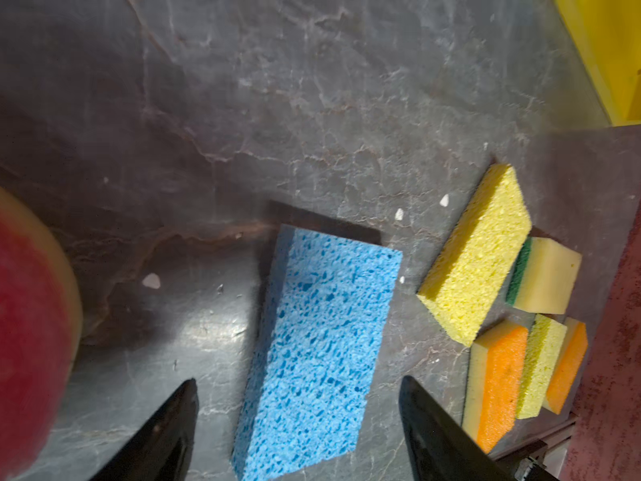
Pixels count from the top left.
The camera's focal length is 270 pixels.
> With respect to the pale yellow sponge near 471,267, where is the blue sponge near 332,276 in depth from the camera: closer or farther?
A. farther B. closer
B
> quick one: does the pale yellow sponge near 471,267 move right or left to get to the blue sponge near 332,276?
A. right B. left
B
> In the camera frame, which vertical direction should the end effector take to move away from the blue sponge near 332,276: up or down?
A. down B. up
A
